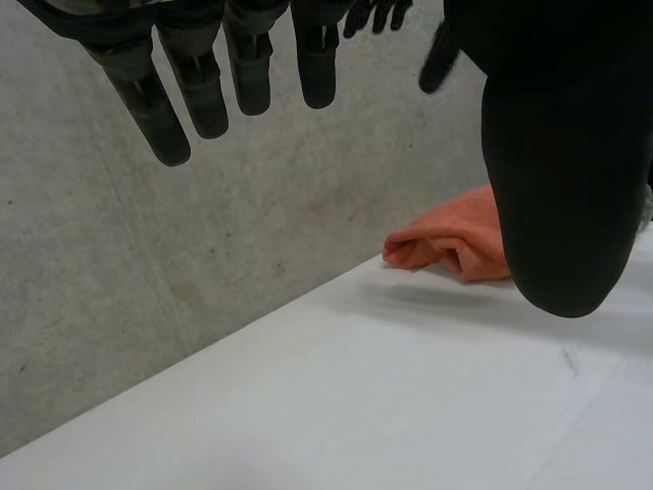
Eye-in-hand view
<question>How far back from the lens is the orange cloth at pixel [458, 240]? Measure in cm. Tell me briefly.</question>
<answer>Estimated at 62.7 centimeters.</answer>
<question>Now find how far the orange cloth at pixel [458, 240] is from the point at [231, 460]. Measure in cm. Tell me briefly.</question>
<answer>It's about 44.1 centimeters.</answer>
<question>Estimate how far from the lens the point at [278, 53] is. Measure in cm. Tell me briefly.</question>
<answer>Around 75.4 centimeters.</answer>
